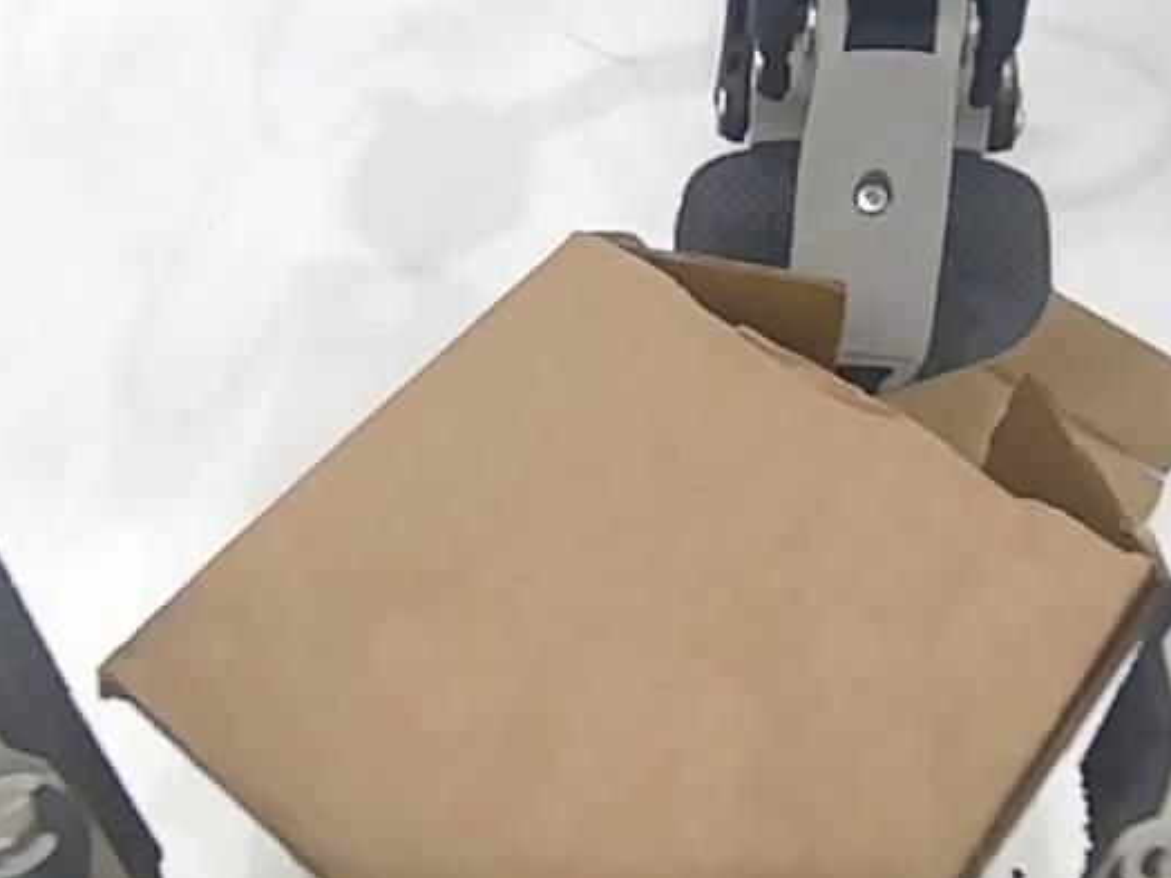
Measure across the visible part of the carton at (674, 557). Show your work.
Real size ≈ 8.3 cm
Edge pixels: (446, 348), (993, 849)
Size in the image = sqrt((993 - 446)^2 + (849 - 348)^2) = 742 px
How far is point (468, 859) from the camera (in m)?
0.100
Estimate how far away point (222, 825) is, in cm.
18.2
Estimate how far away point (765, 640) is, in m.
0.110
